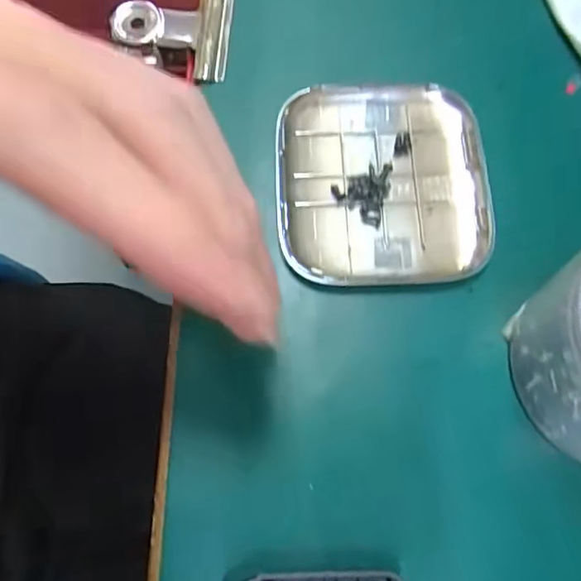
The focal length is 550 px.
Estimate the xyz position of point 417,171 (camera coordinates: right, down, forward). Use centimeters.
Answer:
(4.4, -4.1, 18.9)

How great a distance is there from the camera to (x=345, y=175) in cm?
18.7

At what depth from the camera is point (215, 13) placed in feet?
0.679

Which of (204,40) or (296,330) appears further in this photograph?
(204,40)

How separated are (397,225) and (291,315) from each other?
4.7 centimetres

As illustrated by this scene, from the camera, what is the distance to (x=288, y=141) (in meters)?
0.188

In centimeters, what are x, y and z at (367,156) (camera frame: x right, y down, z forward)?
(2.6, -4.6, 18.9)

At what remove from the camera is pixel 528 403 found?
0.531ft

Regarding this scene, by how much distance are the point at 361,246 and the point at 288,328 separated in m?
0.036

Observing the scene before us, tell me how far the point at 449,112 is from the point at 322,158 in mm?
47

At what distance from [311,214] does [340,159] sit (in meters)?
0.023

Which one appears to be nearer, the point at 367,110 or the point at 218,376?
the point at 218,376

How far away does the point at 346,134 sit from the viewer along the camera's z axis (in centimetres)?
19.0

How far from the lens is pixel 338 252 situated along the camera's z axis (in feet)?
0.587

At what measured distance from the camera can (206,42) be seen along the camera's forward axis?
0.203 metres

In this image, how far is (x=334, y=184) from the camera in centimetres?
18.6

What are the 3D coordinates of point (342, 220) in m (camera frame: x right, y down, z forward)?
(0.017, -0.023, 0.183)

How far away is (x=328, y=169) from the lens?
188 millimetres

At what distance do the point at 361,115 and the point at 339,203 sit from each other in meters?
0.034

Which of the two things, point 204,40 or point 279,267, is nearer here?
point 279,267
